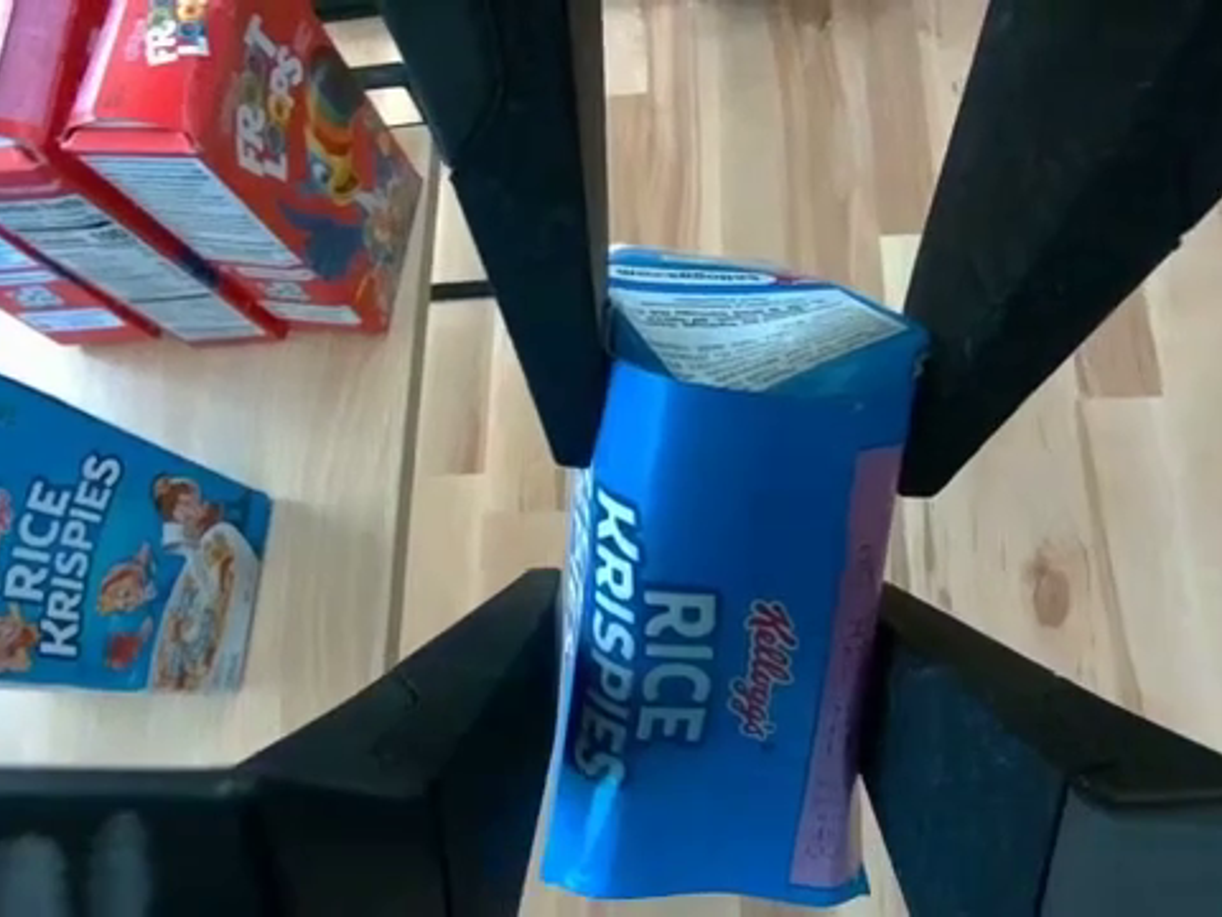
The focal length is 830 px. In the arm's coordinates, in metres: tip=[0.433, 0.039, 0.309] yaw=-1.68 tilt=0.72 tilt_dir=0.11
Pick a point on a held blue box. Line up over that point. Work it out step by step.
Held blue box: pixel (716, 640)
Going straight down, the gripper lands at: (707, 609)
Gap right in the picture ≈ 0.004 m
Gap up in the picture ≈ -0.008 m
Picture right, in the arm's axes = (cos(yaw), sin(yaw)) = (cos(-1.68), sin(-1.68)) = (-0.109, -0.994)
Picture up, in the arm's axes = (-sin(yaw), cos(yaw)) = (0.994, -0.109)
Move = gap right × picture right + gap up × picture up = 0.004 × (-0.109, -0.994) + (-0.008) × (0.994, -0.109) = (-0.008, -0.003) m
New position = tip + move = (0.433, 0.039) + (-0.008, -0.003) = (0.425, 0.036) m
Distance to move = √((-0.008)² + (-0.003)²) = 0.009 m
Lined up before moving (within 0.02 m)? 0.009 < 0.02, so yes
